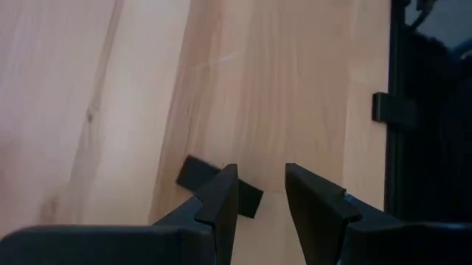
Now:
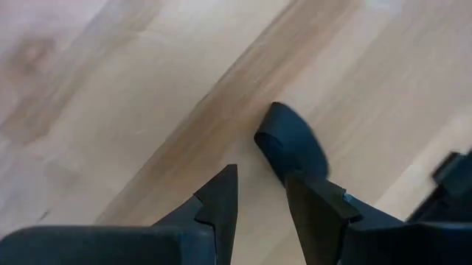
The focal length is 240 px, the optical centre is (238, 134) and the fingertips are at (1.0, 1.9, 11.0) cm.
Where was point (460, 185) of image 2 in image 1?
[403, 116]
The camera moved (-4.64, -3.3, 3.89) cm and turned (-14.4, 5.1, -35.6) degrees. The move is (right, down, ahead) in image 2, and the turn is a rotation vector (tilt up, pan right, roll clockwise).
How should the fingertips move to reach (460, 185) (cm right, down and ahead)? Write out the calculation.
In image 1: (403, 116)
Lens distortion: small
Corrected for the turn = (403, 116) rotated by (14.4, -5.1, 35.6) degrees = (373, 150)
Parallax in x = 373 - 460 = -87 px
Pixels from centre = 373 - 238 = 135 px
Depth = (focal length · move right - pixels from centre · move ahead) / parallax = (240 · (-4.64) - 135 · 3.89) / (-87) = (-1113.6 - 525.15) / (-87) = -1638.75 / (-87) = 18.8 cm
Right of the camera ≈ 17.7 cm
Down from the camera ≈ 4.0 cm
Offset = (right, down, depth) - fingertips = (17.7, 4.0, 18.8) - (1.0, 1.9, 11.0) = (16.7, 2.1, 7.8) cm
If I closed now, would that point be between the fingertips? no
